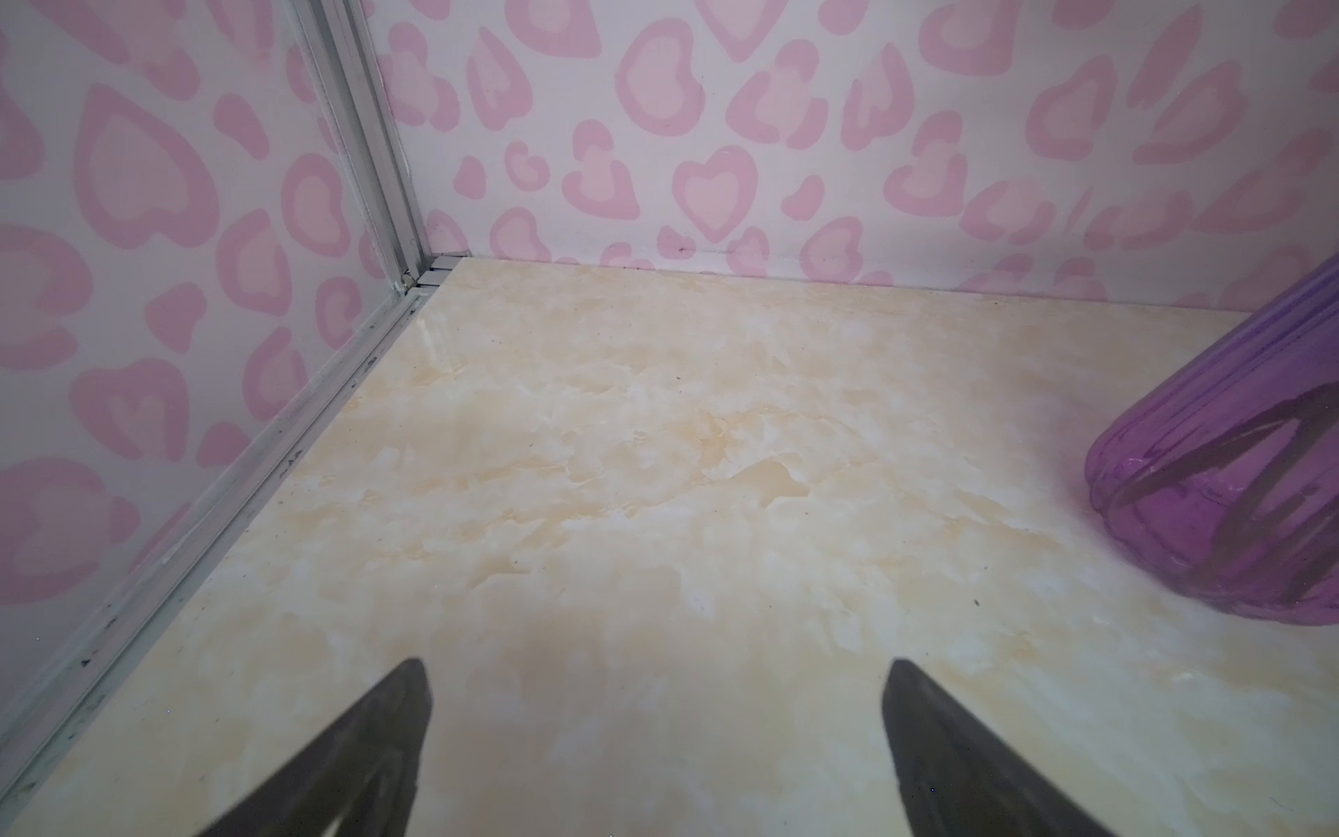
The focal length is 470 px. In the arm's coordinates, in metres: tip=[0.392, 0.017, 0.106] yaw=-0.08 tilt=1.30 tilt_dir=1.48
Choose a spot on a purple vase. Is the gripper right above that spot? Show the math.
Purple vase: pixel (1164, 483)
Where the gripper would land: (640, 807)
Offset right in the image: about 0.235 m
Offset up in the image: about 0.099 m
Image right, in the arm's axes = (cos(yaw), sin(yaw)) = (cos(-0.08), sin(-0.08)) = (0.997, -0.080)
Image up, in the arm's axes = (-sin(yaw), cos(yaw)) = (0.080, 0.997)
Move = offset right * image right + offset up * image up = 0.235 * (0.997, -0.080) + 0.099 * (0.080, 0.997) = (0.242, 0.080) m
Target = tip + move = (0.392, 0.017) + (0.242, 0.080) = (0.634, 0.097) m
Distance to move = sqrt(0.242^2 + 0.080^2) = 0.255 m
Lined up (within 0.02 m)? 0.255 >= 0.02, so no
